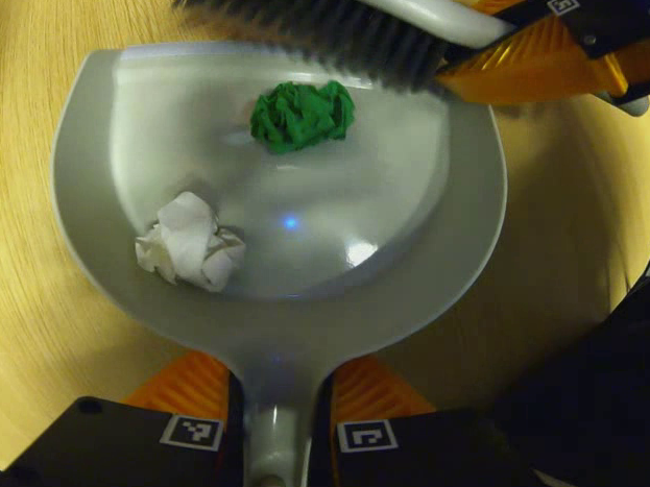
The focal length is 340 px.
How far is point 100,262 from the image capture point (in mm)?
109

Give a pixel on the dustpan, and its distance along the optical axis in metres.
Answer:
(278,236), 0.145 metres

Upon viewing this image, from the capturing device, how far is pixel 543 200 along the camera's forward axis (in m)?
0.20

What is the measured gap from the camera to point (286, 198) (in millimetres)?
144

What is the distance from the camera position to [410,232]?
6.15 inches

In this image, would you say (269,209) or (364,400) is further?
(269,209)

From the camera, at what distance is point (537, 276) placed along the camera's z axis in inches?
7.81

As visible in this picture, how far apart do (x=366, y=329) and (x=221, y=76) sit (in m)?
0.14

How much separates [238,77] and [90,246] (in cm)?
10.6

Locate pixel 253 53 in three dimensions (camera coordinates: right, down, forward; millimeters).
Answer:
(-30, -97, 126)

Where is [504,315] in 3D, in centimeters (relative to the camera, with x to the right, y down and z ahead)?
(11.8, 5.6, 19.2)

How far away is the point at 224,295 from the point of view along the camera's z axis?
0.461 ft

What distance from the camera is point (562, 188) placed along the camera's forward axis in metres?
0.20

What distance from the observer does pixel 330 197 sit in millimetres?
148

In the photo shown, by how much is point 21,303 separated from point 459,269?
0.21m

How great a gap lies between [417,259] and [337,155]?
6.5 centimetres
